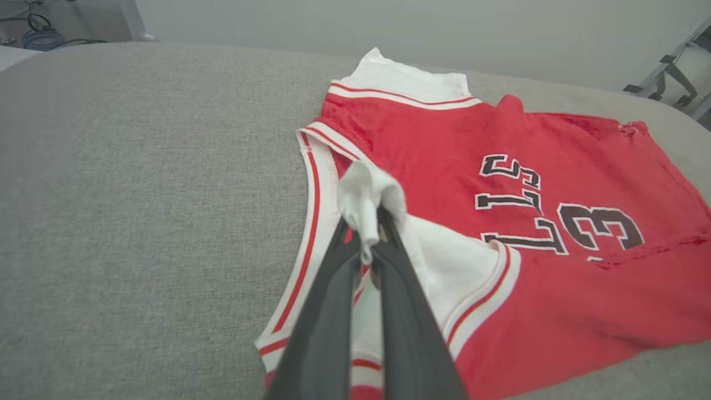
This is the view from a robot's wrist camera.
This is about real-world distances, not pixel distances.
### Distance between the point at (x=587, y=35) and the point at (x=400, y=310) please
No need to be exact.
Roughly 800 mm

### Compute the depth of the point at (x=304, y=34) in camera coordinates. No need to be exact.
Roughly 524 mm

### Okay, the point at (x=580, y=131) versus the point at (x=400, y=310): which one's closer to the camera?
The point at (x=400, y=310)

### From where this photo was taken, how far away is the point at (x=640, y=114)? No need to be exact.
Roughly 405 mm

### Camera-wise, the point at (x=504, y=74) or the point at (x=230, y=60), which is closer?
The point at (x=230, y=60)

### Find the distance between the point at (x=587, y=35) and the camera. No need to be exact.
Roughly 569 mm

